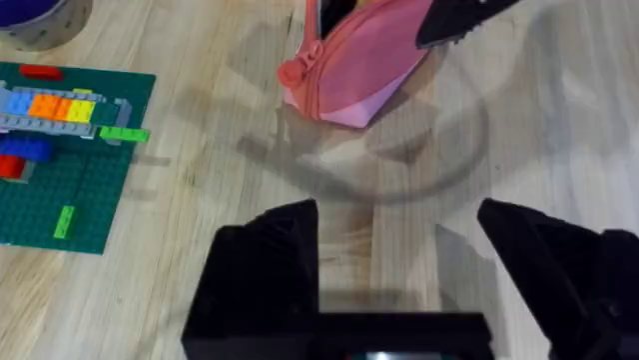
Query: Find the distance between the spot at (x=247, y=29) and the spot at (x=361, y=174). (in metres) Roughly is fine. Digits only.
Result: 0.18
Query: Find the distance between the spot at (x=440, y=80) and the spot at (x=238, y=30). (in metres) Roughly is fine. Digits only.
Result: 0.19
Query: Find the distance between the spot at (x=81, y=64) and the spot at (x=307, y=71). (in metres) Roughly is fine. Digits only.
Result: 0.23
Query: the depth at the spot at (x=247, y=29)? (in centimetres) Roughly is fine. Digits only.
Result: 34
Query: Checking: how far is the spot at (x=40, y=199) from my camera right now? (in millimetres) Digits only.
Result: 283
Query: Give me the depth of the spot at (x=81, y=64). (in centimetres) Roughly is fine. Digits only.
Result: 33
